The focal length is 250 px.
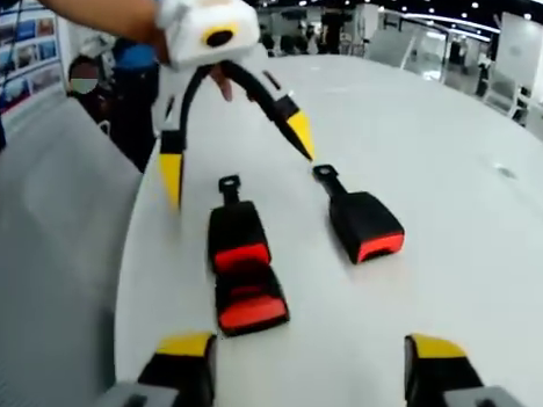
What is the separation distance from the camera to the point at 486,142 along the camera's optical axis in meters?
0.390

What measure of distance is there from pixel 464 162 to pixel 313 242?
0.321 meters

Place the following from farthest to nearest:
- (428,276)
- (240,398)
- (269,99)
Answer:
(269,99) → (428,276) → (240,398)

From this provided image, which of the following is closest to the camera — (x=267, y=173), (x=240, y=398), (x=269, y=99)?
(x=240, y=398)

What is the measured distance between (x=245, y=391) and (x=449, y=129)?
59.7 centimetres

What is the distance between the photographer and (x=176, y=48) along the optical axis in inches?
6.25

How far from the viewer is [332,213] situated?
0.755 feet

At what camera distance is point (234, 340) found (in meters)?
0.160

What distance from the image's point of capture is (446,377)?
52mm

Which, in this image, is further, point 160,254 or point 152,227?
point 152,227

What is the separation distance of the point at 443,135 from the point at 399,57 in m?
1.204

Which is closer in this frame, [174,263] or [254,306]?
[254,306]

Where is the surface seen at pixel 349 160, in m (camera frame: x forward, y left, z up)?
(0.329, -0.109, 0.062)

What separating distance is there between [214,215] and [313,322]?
0.132m

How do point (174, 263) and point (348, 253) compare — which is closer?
point (348, 253)

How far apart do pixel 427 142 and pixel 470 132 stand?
0.667ft

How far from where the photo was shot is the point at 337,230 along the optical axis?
0.727 feet

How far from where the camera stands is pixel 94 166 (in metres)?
0.288

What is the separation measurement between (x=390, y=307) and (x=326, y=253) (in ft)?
0.246

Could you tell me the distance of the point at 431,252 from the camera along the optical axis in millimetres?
196

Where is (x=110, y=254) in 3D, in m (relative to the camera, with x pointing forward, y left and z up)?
(0.258, 0.206, -0.057)

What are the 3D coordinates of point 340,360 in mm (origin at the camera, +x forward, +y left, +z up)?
(138, -46, -107)

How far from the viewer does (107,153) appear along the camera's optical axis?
0.321 metres
